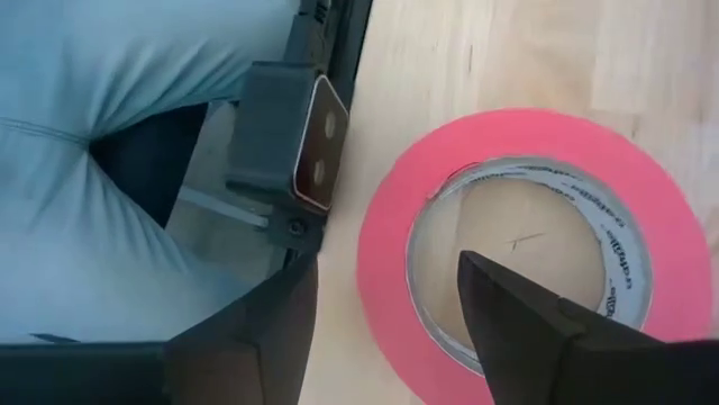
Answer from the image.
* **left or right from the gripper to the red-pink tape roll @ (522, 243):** right
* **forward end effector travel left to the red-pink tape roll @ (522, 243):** 3.7 centimetres
